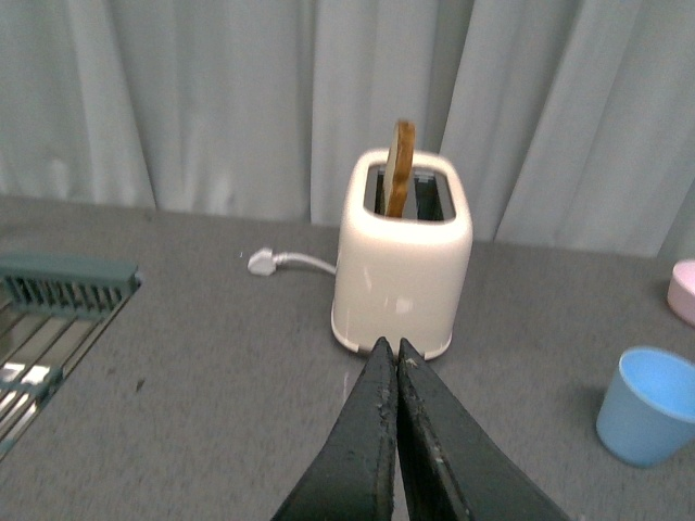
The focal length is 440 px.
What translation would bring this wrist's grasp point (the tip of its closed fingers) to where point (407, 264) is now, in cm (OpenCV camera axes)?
(4.5, -2.1, 29.6)

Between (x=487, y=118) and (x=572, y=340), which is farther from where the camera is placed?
(x=487, y=118)

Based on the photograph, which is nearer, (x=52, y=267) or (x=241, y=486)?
(x=241, y=486)

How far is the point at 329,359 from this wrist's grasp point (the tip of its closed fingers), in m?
0.383

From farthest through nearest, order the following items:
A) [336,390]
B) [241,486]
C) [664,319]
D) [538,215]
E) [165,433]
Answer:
1. [538,215]
2. [664,319]
3. [336,390]
4. [165,433]
5. [241,486]

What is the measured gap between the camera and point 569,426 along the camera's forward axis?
16.63 inches

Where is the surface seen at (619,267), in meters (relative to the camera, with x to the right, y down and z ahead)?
(0.426, 0.001, 0.672)

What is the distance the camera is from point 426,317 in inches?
17.12

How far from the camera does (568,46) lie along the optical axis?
0.533 meters

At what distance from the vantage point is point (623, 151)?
613mm

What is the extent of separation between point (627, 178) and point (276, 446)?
2.003 feet

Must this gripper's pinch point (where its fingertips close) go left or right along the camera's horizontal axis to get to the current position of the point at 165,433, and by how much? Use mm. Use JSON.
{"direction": "left", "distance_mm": 175}

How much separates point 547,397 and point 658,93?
434mm

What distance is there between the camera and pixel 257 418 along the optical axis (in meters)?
0.409

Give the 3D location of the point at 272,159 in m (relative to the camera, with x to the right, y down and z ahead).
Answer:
(-0.119, -0.171, 0.686)

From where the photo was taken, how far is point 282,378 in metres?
0.451

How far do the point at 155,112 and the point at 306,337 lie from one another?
0.440 metres

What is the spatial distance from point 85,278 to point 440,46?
572mm

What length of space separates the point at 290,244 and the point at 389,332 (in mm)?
280

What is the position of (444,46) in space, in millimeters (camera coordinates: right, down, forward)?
(133, -300, 585)

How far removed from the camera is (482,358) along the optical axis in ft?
1.613

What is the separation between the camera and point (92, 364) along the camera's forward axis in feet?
1.494

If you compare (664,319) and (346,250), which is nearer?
(346,250)

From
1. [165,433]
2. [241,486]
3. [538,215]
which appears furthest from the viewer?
[538,215]

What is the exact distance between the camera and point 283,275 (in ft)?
1.973

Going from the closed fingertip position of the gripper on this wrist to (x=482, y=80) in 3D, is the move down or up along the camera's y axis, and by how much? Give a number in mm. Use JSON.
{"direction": "up", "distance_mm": 268}

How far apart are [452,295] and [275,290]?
0.803 ft
